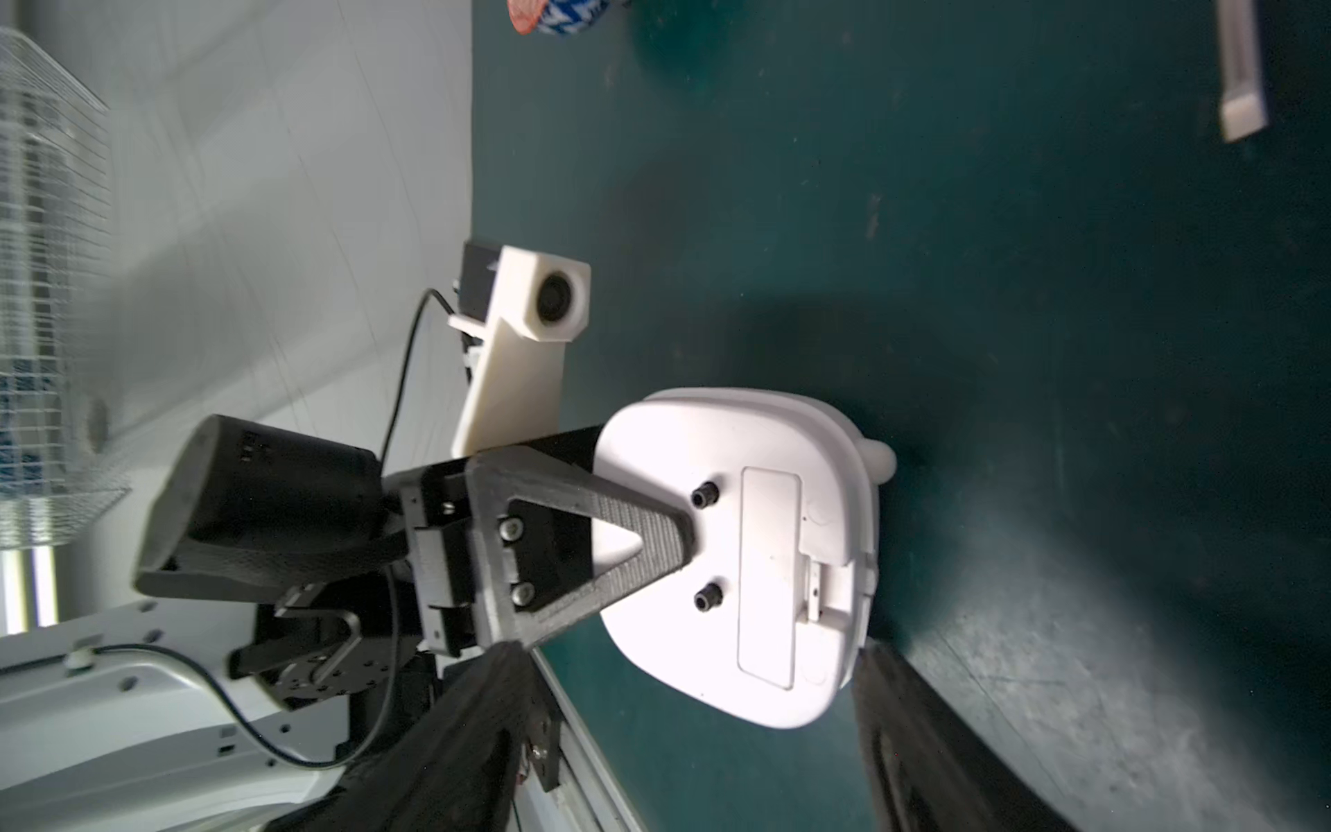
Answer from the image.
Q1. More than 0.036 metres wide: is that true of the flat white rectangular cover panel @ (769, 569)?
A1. No.

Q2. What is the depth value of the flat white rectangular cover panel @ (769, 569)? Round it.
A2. 13 centimetres.

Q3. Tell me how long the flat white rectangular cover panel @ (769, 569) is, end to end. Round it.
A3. 6 centimetres.

